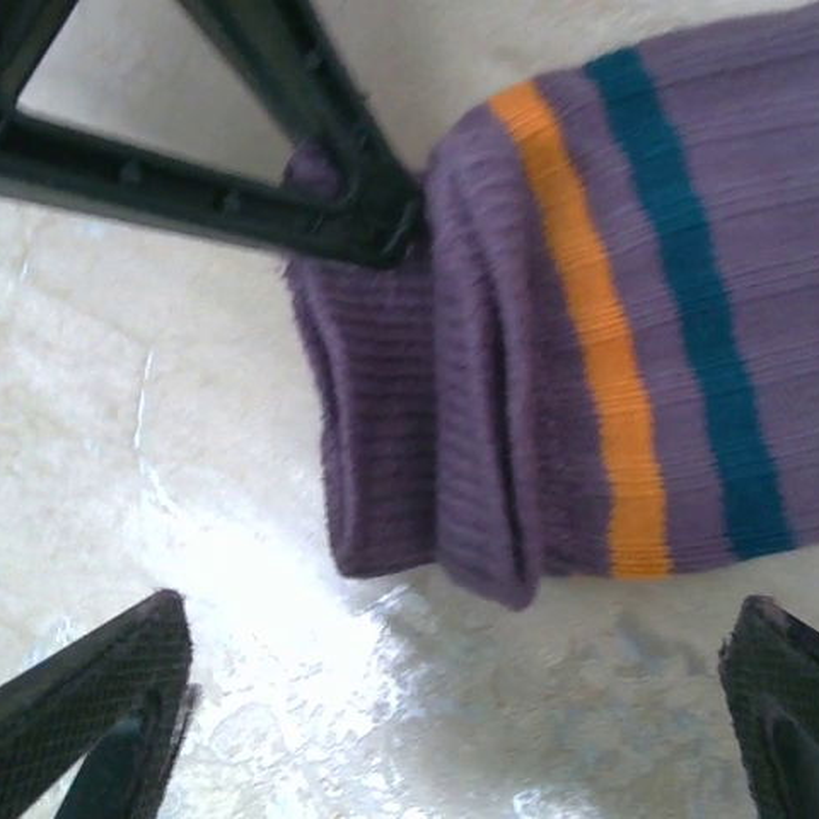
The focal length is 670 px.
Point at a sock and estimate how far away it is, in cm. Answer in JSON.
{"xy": [732, 290], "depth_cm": 11.7}
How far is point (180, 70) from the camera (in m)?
0.16
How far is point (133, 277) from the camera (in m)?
0.16
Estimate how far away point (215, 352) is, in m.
0.15
